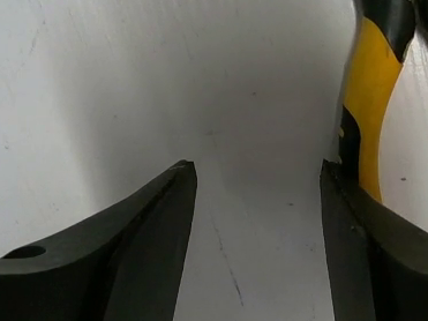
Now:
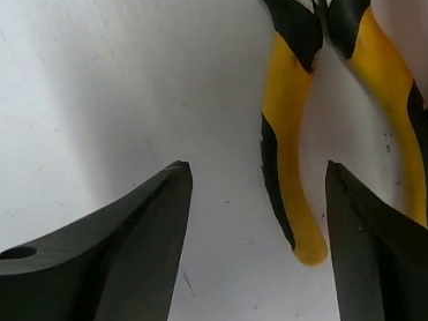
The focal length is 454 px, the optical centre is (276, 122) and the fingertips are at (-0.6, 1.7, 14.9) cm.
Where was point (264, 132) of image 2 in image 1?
[345, 127]
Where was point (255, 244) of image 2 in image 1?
[316, 251]
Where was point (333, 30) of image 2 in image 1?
out of view
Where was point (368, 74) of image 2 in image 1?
out of view
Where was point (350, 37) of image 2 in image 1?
out of view
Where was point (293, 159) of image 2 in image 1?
[374, 157]
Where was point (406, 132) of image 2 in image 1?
out of view
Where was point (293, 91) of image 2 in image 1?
[382, 83]
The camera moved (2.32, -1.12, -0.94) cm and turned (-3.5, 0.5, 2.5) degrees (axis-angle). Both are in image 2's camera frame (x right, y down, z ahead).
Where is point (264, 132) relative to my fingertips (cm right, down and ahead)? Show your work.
Match in image 1: (345, 127)
Lens distortion: small
Without the rotation = (345, 127) rotated by (3.5, -0.5, -2.5) degrees = (341, 96)
Parallax in x = 341 − 264 = 77 px
Pixels from centre = 341 − 276 = 65 px
Depth = (focal length × move right − pixels from centre × move ahead) / parallax = (454 × 2.32 − 65 × (-0.94)) / 77 = (1053.28 − (-61.1)) / 77 = 1114.38 / 77 = 14.5 cm
Right of the camera = (x − centre x) × depth / focal length = (264 − 276) × 14.5 / 454 = -0.4 cm
Down from the camera = (y − centre y) × depth / focal length = (132 − 122) × 14.5 / 454 = 0.3 cm
Offset = (right, down, depth) − fingertips = (-0.4, 0.3, 14.5) − (-0.6, 1.7, 14.9) = (0.2, -1.4, -0.4) cm
Is that point where the fingertips would close? maybe
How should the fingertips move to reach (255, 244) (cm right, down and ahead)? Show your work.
Match in image 1: (316, 251)
Lens distortion: small
Without the rotation = (316, 251) rotated by (3.5, -0.5, -2.5) degrees = (316, 220)
Parallax in x = 316 − 255 = 61 px
Pixels from centre = 316 − 276 = 40 px
Depth = (focal length × move right − pixels from centre × move ahead) / parallax = (454 × 2.32 − 40 × (-0.94)) / 61 = (1053.28 − (-37.6)) / 61 = 1090.88 / 61 = 17.9 cm
Right of the camera = (x − centre x) × depth / focal length = (255 − 276) × 17.9 / 454 = -0.8 cm
Down from the camera = (y − centre y) × depth / focal length = (244 − 122) × 17.9 / 454 = 4.8 cm
Offset = (right, down, depth) − fingertips = (-0.8, 4.8, 17.9) − (-0.6, 1.7, 14.9) = (-0.2, 3.1, 3.0) cm
Is that point where the fingertips would close? no
